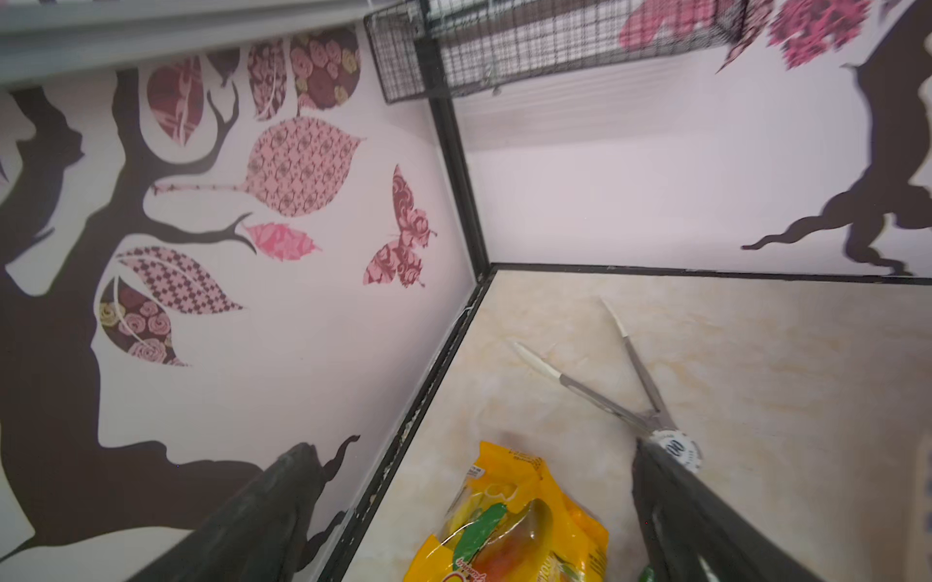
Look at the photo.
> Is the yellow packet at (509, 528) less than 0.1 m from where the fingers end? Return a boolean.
False
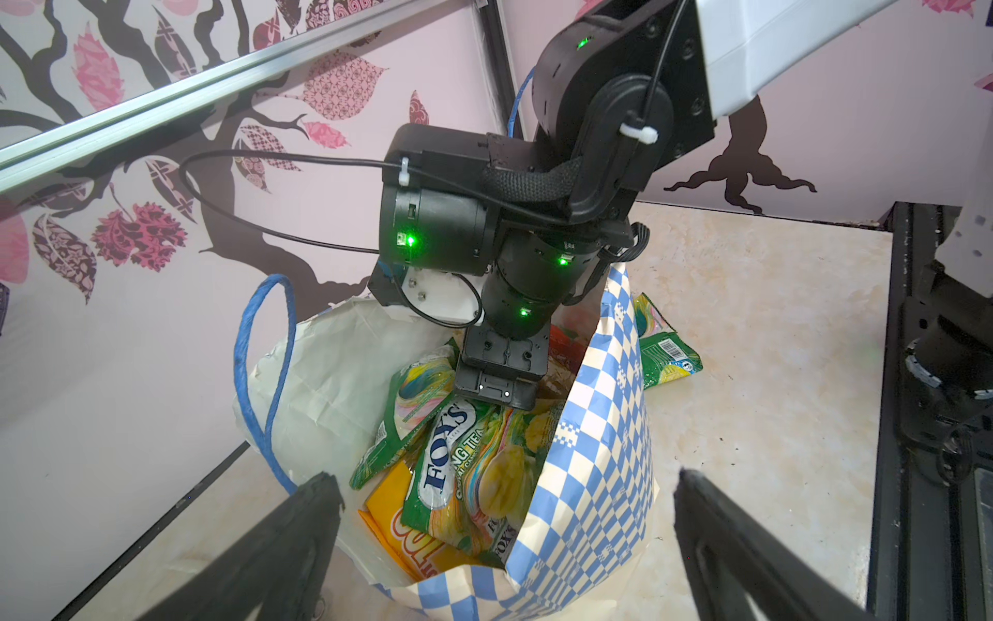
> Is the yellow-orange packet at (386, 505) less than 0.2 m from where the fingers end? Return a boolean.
False
